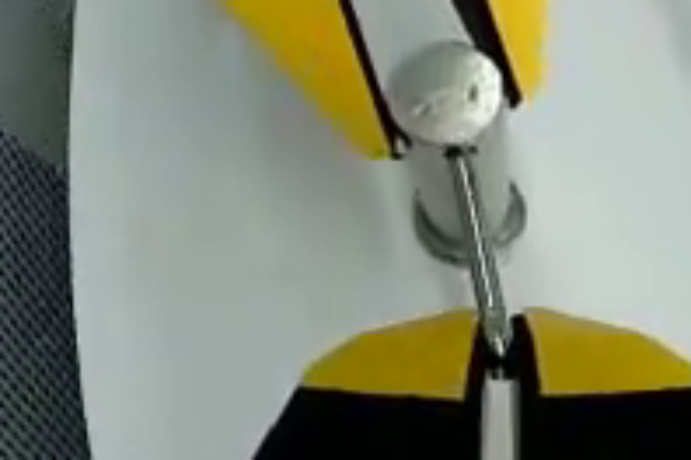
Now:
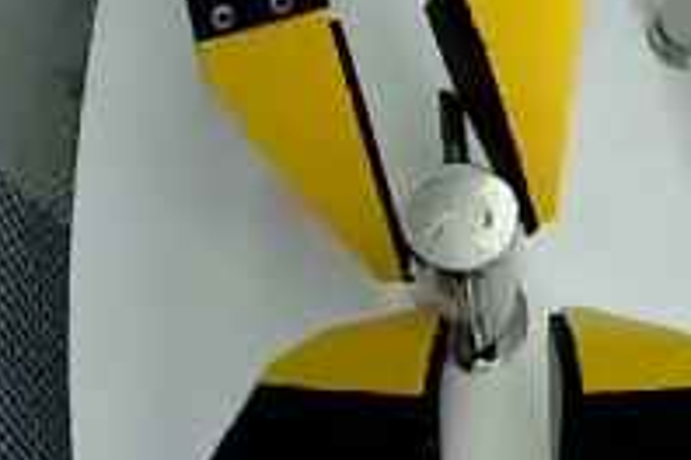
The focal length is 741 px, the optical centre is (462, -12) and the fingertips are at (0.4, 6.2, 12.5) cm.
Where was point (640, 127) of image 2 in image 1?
[623, 25]
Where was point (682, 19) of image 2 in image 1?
out of view
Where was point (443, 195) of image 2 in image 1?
[428, 73]
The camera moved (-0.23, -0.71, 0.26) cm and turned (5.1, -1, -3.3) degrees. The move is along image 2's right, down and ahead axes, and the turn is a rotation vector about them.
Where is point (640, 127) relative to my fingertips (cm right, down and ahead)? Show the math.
Match in image 1: (623, 25)
Lens distortion: too large to triangulate
Estimated depth: about 19.6 cm
Right of the camera: about 4.9 cm
Down from the camera: about 3.8 cm
From the fingertips = (right, down, depth) - fingertips = (4.9, 3.8, 19.6) - (0.4, 6.2, 12.5) = (4.5, -2.4, 7.1) cm
If I closed now, would that point be between the fingertips? no
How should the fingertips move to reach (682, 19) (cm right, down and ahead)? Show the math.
Match in image 1: out of view, so can't triangulate
Estimated depth: about 20.2 cm
Right of the camera: about 6.2 cm
Down from the camera: about 0.9 cm
From the fingertips = (right, down, depth) - fingertips = (6.2, 0.9, 20.2) - (0.4, 6.2, 12.5) = (5.8, -5.3, 7.7) cm
If I closed now, would that point be between the fingertips? no
